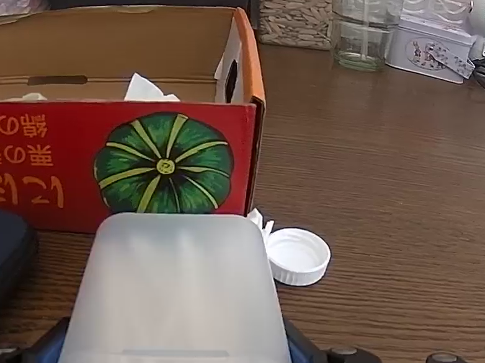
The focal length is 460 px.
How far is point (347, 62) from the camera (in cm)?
47.3
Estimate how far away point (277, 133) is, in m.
0.323
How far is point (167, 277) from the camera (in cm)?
12.9
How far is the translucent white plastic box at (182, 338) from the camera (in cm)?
11.5
